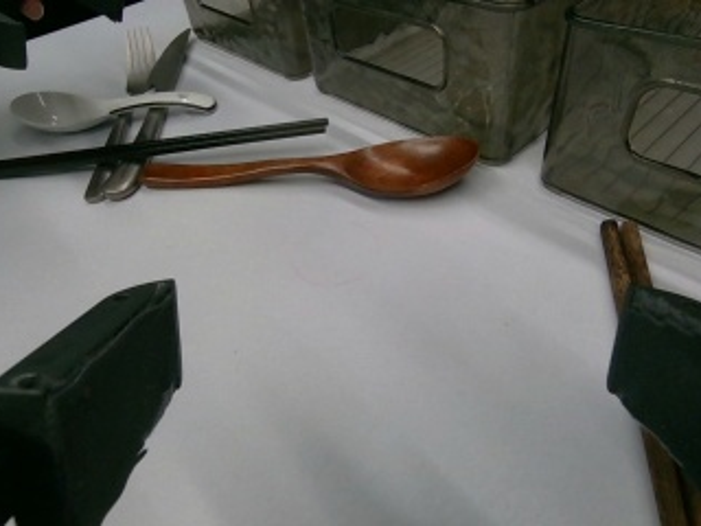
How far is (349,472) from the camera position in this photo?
145mm

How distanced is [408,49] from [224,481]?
206 millimetres

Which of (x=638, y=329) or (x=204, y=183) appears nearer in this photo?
(x=638, y=329)

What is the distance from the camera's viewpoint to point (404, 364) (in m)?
0.168

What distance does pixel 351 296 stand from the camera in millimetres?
192

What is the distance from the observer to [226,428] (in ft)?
0.524

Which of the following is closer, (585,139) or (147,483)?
(147,483)

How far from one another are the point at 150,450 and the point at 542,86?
8.88 inches

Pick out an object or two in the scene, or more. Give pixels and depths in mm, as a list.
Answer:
- white spoon (62, 106): 318 mm
- brown chopsticks (625, 264): 182 mm

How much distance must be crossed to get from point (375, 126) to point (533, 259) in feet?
0.427

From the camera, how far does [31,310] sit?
21.1cm

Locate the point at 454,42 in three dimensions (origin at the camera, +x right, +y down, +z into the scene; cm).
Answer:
(4.6, -9.8, 21.2)

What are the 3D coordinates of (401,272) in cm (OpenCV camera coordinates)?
(2.1, 0.4, 19.8)

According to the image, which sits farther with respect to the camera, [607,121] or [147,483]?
[607,121]

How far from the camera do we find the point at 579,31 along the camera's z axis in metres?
0.172

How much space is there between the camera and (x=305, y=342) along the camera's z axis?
180 millimetres

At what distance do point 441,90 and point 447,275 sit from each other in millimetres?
99

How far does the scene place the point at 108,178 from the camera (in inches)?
10.51
